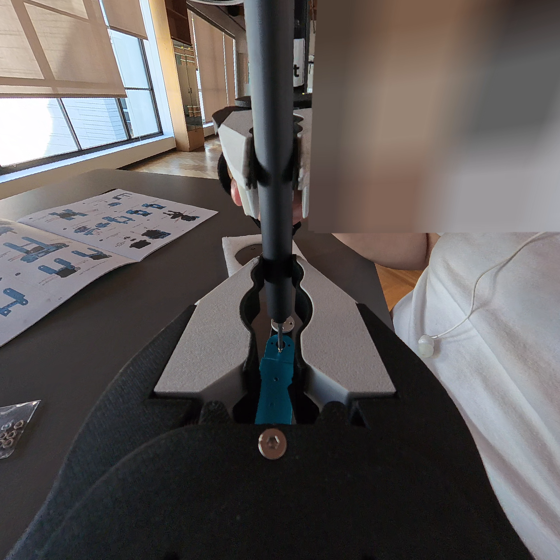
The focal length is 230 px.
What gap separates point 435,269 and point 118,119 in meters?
5.886

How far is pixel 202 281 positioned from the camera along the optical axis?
1.052ft

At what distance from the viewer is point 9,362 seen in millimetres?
215

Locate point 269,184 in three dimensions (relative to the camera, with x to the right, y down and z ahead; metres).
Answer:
(-0.004, -0.042, 0.105)

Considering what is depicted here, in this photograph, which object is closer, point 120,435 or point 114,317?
point 120,435

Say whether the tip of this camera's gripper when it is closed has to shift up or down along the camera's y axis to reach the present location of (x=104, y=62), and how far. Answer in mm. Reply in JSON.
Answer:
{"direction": "up", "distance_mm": 3407}

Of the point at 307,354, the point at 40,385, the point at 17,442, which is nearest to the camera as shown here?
the point at 307,354

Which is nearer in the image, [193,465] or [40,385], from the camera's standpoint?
[193,465]

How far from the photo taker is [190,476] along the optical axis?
0.150ft

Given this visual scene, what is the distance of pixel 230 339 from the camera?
8.0 cm

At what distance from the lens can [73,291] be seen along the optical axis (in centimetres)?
27.9

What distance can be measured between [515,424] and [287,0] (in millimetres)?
242

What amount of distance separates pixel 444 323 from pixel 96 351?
12.93 inches

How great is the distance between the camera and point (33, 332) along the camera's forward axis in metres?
0.242

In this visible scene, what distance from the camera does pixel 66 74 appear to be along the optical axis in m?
3.227

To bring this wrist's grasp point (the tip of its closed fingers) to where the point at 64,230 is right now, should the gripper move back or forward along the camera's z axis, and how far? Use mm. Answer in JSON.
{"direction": "forward", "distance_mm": 248}

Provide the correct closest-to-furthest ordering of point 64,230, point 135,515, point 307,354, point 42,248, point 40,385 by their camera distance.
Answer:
1. point 135,515
2. point 307,354
3. point 40,385
4. point 42,248
5. point 64,230

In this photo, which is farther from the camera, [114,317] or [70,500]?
[114,317]

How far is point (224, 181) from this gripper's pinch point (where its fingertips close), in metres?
0.110

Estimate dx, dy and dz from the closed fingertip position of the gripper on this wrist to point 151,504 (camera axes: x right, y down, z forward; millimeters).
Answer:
(-23, 55, -110)

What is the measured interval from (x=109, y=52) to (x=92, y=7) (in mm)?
466

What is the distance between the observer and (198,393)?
64mm

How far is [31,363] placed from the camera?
0.707ft

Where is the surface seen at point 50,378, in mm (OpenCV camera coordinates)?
(-201, 86, 206)

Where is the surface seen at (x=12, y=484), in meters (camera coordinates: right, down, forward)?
(-0.172, 0.132, 0.151)

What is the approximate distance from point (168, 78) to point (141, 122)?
1.054 m

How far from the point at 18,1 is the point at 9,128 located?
53.65 inches
